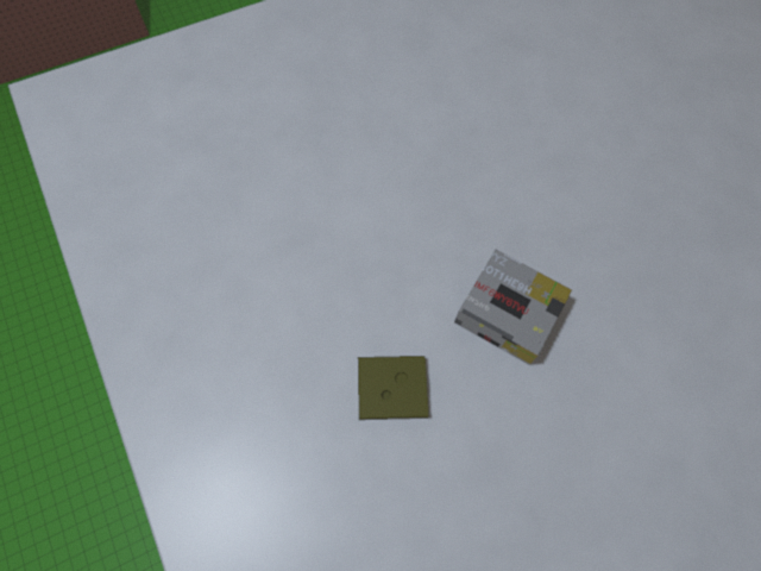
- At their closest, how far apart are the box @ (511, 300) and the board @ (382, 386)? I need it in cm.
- Roughly 4.7 cm.
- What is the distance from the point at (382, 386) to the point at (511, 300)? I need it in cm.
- Roughly 14.5 cm.
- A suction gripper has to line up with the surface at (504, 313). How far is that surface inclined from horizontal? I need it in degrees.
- Roughly 0°.
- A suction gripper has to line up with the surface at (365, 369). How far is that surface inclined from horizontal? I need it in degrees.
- Roughly 0°.
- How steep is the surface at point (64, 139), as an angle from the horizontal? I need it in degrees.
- Roughly 0°.
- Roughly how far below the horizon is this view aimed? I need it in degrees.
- Roughly 67°.
